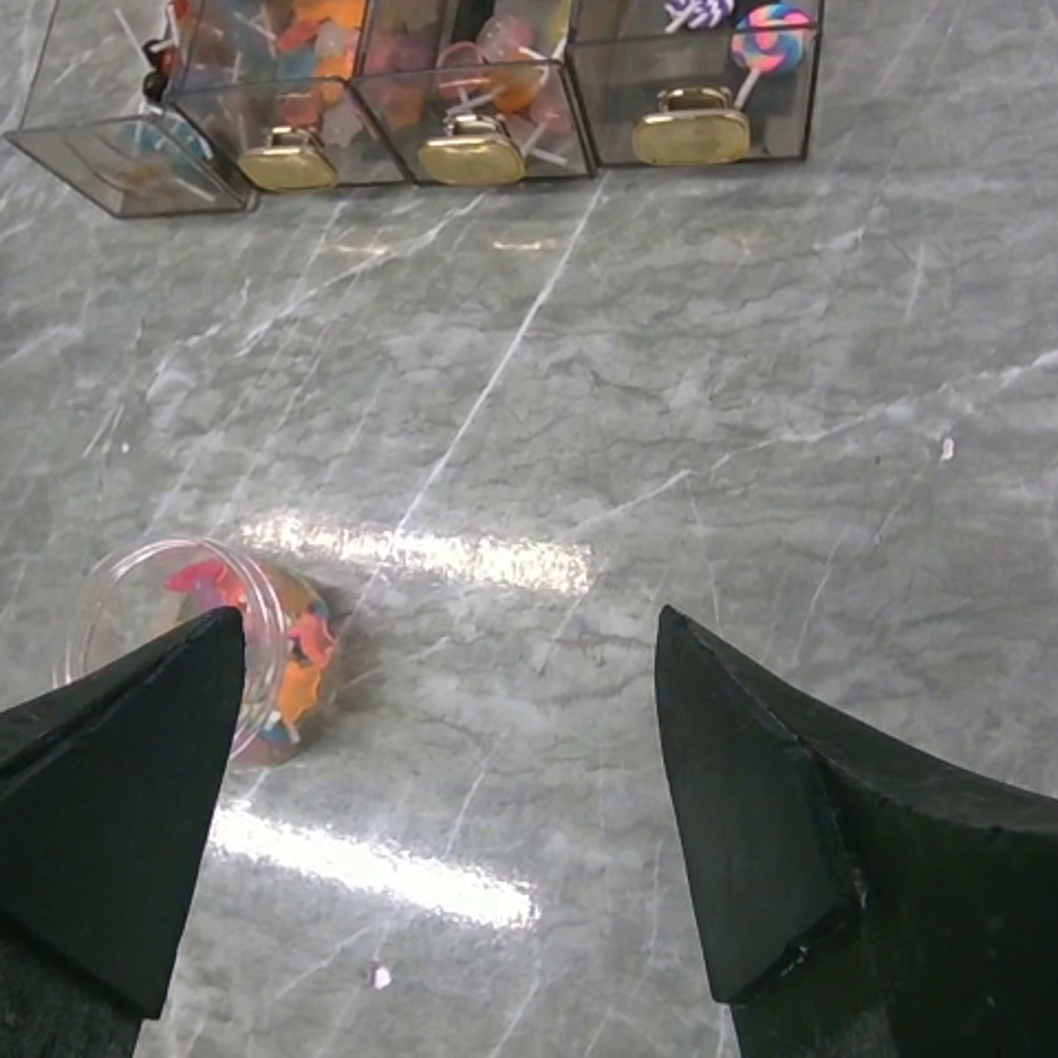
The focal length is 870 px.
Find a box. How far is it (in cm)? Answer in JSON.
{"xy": [715, 89], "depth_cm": 28.9}
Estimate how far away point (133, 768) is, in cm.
10.4
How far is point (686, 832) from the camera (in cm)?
12.5
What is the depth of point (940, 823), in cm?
6.0
